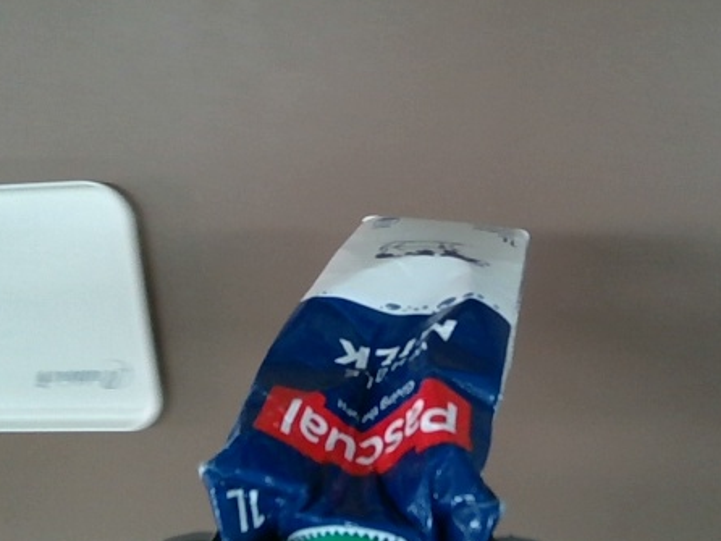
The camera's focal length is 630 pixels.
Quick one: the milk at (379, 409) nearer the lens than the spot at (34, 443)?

Yes

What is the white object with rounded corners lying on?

It is lying on a plain brown surface.

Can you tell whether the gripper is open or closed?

No, its fingers can't be seen clearly.

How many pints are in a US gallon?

Eight pints

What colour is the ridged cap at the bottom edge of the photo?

Green

